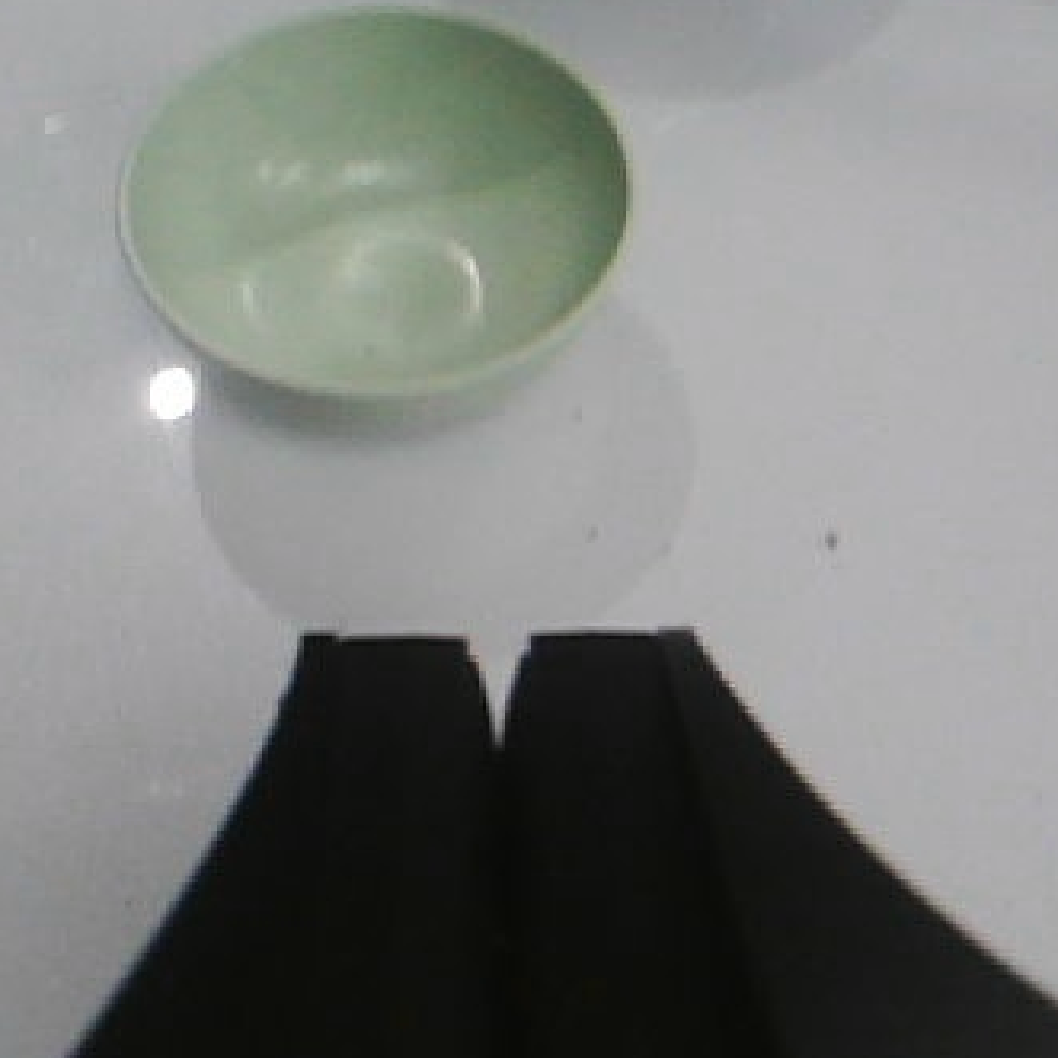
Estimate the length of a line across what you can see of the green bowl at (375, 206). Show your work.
Physical span ≈ 13.3 cm
Edges: (123, 206), (628, 206)
Span in the image = 628 − 123 = 505 px
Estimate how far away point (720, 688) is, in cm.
10.7
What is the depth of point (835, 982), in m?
0.076
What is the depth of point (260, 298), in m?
0.461
